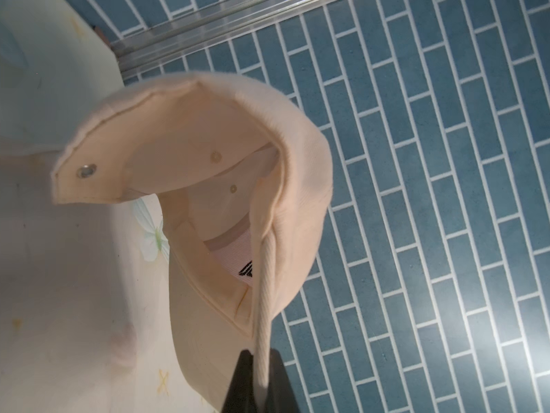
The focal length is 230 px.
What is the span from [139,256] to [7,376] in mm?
139

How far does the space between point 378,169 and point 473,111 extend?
0.565ft

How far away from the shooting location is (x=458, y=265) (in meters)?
0.402

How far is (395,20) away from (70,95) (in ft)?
1.533

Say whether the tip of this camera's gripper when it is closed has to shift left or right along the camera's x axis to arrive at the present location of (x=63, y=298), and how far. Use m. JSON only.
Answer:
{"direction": "left", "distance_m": 0.125}

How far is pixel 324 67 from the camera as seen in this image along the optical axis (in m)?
0.400

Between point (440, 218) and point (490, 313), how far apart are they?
0.171 metres

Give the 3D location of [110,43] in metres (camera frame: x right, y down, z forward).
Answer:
(-0.254, -0.233, 0.350)

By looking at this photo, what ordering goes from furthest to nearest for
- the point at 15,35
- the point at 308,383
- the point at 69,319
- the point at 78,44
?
the point at 308,383
the point at 78,44
the point at 15,35
the point at 69,319

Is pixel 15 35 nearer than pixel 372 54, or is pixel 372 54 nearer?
pixel 15 35

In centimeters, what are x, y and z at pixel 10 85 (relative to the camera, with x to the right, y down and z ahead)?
(-17.3, -7.4, 14.2)

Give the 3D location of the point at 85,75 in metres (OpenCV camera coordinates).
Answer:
(-0.194, -0.124, 0.229)

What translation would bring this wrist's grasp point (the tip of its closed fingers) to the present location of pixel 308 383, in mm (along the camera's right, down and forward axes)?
(64, 231, 297)

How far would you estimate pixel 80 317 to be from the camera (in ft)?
0.452

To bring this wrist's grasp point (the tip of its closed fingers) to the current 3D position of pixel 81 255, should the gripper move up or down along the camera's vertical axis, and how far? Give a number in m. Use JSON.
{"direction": "up", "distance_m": 0.023}

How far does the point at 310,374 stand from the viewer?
0.389 metres

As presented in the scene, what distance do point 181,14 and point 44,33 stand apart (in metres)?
0.224

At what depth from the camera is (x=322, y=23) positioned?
1.319 ft

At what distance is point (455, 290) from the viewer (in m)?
0.402

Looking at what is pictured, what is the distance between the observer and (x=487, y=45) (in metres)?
0.413

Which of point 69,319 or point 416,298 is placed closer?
point 69,319

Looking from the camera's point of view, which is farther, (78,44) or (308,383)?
(308,383)

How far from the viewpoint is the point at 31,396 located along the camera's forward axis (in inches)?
3.83

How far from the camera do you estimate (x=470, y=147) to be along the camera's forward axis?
1.337 ft

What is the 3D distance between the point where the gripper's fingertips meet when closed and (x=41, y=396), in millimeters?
117

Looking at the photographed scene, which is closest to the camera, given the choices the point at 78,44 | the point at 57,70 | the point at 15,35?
the point at 15,35

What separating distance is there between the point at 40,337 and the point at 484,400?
614 millimetres
